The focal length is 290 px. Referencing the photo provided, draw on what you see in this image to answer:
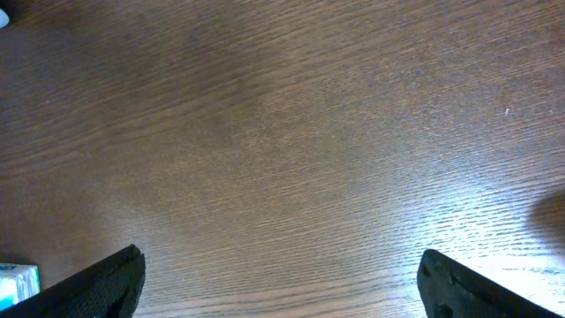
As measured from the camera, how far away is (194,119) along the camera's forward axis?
0.21 meters

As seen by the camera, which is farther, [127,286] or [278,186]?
[278,186]

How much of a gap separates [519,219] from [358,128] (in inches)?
4.78

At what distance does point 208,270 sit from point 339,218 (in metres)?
0.11

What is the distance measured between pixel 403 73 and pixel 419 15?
0.04m

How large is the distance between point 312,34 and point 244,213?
13.3cm

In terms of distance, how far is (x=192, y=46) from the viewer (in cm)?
19.8

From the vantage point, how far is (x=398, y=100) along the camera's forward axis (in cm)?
18.5

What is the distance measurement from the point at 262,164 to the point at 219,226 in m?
0.06

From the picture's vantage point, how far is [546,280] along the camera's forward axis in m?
0.19

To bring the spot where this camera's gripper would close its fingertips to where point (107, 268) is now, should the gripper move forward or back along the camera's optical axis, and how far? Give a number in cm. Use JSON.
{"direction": "back", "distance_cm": 1.9}

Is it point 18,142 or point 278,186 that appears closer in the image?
point 278,186

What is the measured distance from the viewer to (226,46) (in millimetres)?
194

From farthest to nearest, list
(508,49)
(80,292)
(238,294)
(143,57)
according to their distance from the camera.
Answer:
(238,294), (143,57), (508,49), (80,292)

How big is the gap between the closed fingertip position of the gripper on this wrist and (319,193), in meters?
0.11

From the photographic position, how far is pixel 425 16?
0.18 metres

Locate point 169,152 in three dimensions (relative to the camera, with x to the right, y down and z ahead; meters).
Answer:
(-0.082, -0.004, 0.212)

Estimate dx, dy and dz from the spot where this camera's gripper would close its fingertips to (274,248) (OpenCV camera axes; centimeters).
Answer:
(-0.4, 3.2, 11.8)

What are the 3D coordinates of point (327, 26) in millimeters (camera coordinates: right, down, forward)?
(30, -85, 184)

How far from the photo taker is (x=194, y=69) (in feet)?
0.66

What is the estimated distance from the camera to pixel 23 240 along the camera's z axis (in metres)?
0.24

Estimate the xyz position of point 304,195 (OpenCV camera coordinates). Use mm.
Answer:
(17, 27, 204)

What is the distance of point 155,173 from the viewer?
0.22 metres

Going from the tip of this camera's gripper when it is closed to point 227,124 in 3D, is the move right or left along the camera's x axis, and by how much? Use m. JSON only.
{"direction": "left", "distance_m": 0.037}

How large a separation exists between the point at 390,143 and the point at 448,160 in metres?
0.04

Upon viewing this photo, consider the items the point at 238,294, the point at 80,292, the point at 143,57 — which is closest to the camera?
the point at 80,292

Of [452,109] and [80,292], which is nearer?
[80,292]
